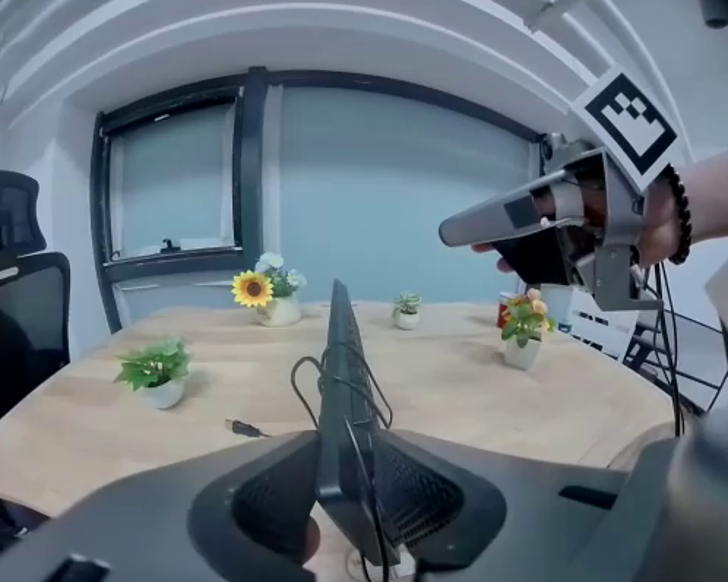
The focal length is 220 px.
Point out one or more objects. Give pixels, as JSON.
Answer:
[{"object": "cable", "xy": [372, 398]}]

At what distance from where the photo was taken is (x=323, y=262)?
108.0 cm

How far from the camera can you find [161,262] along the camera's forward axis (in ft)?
2.732

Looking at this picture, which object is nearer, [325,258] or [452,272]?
[325,258]

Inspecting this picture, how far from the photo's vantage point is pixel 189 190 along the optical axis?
847 millimetres

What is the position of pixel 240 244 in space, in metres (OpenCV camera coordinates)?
(-0.546, -0.218, 0.900)

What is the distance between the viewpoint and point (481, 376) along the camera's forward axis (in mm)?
354

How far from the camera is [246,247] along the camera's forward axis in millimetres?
888

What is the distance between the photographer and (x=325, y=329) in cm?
53.1

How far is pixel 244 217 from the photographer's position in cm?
85.6

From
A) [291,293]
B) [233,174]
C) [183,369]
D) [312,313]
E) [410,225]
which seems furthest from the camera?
[410,225]

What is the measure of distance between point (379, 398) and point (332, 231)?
2.943 feet

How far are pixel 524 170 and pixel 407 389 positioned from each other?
5.200ft

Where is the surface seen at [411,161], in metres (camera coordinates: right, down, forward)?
(0.241, -0.656, 1.044)

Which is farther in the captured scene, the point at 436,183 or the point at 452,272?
the point at 452,272

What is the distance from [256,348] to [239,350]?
3.7 centimetres

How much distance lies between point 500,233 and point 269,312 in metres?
0.509

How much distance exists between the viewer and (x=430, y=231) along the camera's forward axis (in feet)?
3.767
